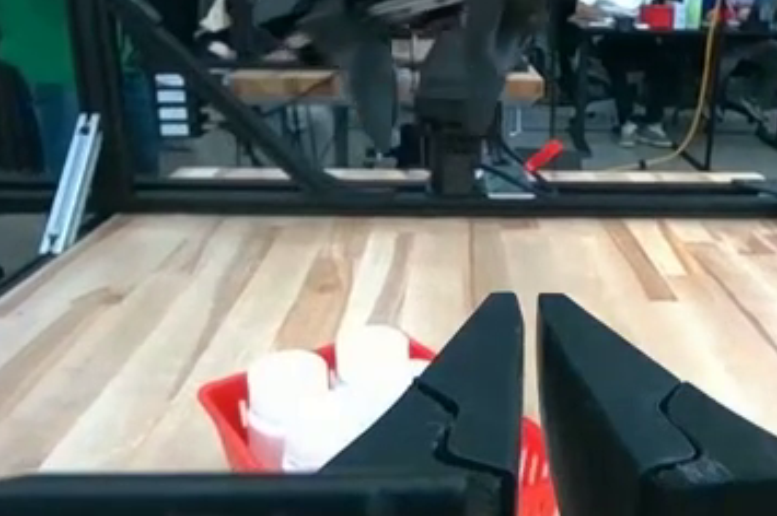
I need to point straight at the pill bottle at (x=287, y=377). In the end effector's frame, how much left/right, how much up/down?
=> left: 94 mm, down: 127 mm
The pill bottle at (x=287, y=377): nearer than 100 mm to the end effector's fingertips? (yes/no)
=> no
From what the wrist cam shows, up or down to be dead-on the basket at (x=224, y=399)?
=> down
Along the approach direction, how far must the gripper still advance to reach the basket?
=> 190 mm
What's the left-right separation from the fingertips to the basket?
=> left: 129 mm
